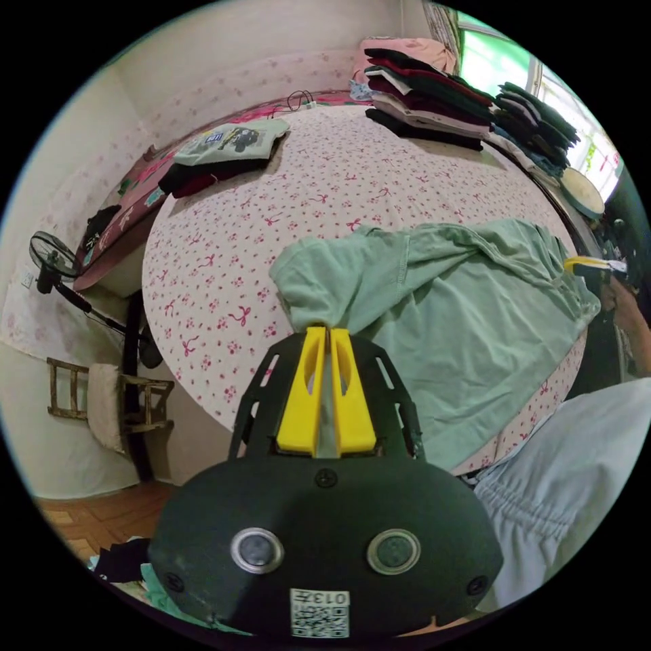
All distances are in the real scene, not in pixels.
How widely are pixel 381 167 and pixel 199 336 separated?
0.481 metres

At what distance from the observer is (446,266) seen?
8.61 inches

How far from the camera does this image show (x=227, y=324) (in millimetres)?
237

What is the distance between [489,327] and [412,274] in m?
0.129

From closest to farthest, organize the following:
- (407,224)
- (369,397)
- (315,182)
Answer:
(369,397) < (407,224) < (315,182)

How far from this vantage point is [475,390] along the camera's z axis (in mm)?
177

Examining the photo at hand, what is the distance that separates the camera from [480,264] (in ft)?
0.731

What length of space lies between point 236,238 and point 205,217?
139 millimetres

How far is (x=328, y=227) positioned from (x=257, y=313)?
16.8cm

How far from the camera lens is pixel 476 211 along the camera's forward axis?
269 millimetres

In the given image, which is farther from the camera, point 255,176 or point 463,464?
point 255,176

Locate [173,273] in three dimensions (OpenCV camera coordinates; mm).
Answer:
(-288, -105, 278)

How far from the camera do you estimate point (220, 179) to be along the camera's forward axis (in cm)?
34.2

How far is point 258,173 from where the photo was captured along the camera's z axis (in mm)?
343

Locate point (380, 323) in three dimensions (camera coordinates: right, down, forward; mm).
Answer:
(62, -8, 220)

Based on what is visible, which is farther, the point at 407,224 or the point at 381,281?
the point at 407,224

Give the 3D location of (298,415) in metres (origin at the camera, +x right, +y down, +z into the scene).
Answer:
(-0.012, 0.033, 0.070)

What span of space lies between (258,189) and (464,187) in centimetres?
46.0

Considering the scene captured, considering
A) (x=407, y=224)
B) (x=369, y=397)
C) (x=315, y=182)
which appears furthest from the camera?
(x=315, y=182)

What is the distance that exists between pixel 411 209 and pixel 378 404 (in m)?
0.336

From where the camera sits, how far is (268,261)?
0.260 m

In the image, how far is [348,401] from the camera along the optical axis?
76mm

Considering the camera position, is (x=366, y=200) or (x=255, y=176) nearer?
(x=366, y=200)
